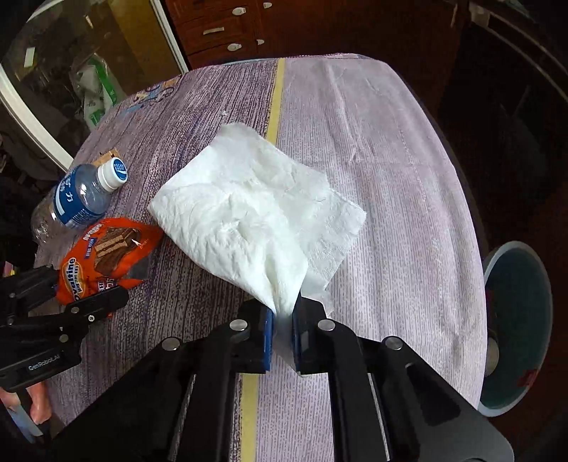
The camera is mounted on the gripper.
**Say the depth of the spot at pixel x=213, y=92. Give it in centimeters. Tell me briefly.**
Along the camera's viewing axis, the spot at pixel x=213, y=92 is 25.0 cm out.

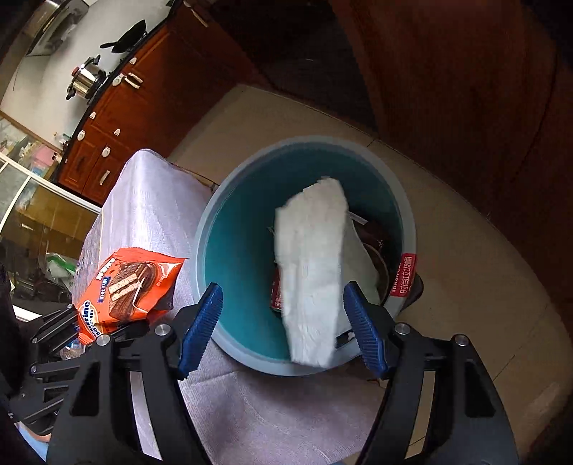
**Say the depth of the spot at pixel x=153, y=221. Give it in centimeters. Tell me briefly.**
Along the camera's viewing axis, the spot at pixel x=153, y=221 is 27.2 cm out.

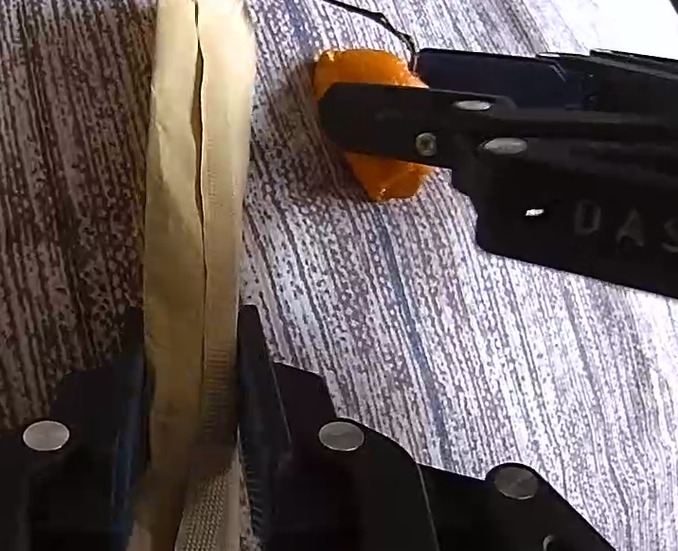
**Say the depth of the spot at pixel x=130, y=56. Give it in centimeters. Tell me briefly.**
Along the camera's viewing axis, the spot at pixel x=130, y=56 is 14.5 cm out.

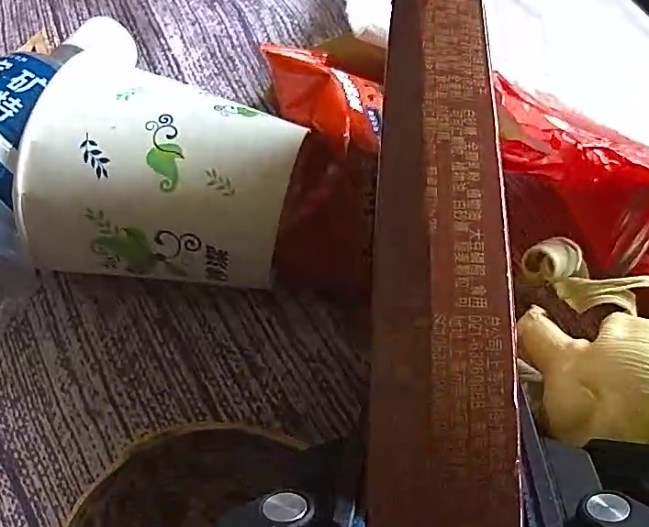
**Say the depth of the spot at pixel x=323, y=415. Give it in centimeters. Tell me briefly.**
Along the camera's viewing axis, the spot at pixel x=323, y=415 is 18.5 cm out.

